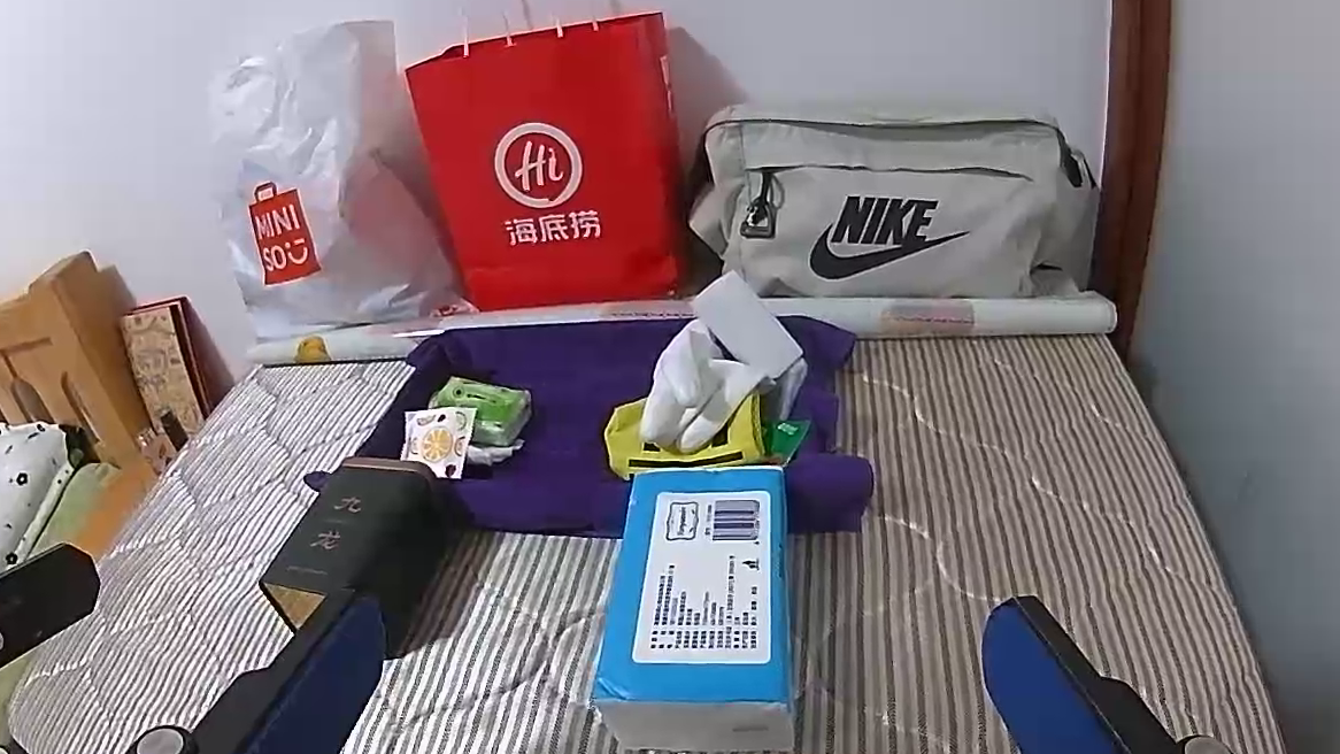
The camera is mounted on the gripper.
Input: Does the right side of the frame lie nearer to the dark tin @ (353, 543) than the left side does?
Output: no
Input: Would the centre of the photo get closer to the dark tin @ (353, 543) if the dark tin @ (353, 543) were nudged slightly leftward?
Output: no
